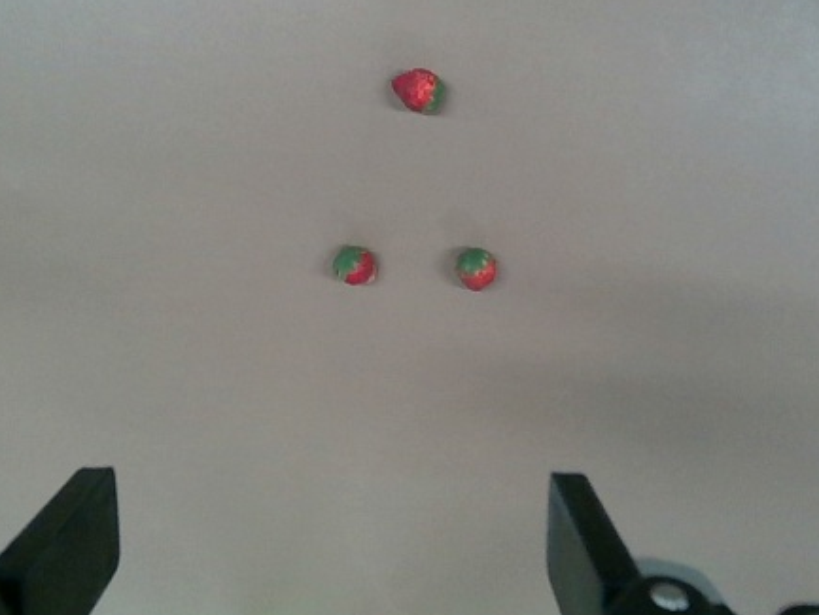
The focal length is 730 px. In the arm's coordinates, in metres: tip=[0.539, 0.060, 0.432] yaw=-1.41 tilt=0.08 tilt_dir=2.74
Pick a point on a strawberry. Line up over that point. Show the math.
Strawberry: pixel (418, 87)
Spot straight below the gripper: (393, 197)
Offset right in the picture ≈ 0.020 m
Offset up in the picture ≈ 0.087 m
Picture right, in the arm's axes = (cos(yaw), sin(yaw)) = (cos(-1.41), sin(-1.41)) = (0.160, -0.987)
Picture up, in the arm's axes = (-sin(yaw), cos(yaw)) = (0.987, 0.160)
Move = offset right * picture right + offset up * picture up = 0.020 * (0.160, -0.987) + 0.087 * (0.987, 0.160) = (0.089, -0.006) m
New position = tip + move = (0.539, 0.060) + (0.089, -0.006) = (0.628, 0.054) m
Distance to move = sqrt(0.089^2 + (-0.006)^2) = 0.089 m
Already lined up (within 0.02 m)? 0.089 >= 0.02, so no
